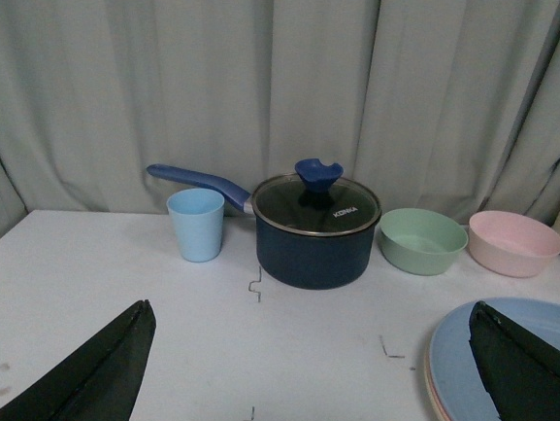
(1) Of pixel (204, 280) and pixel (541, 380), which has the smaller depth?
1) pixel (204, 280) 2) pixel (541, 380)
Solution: 2
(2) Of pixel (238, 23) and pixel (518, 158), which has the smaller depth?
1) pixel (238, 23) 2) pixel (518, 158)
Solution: 1
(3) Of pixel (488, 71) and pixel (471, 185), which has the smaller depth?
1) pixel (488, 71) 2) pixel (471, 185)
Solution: 1
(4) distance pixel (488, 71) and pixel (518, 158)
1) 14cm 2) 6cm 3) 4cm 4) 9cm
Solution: 1
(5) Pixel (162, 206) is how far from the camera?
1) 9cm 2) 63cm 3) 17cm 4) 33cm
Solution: 2
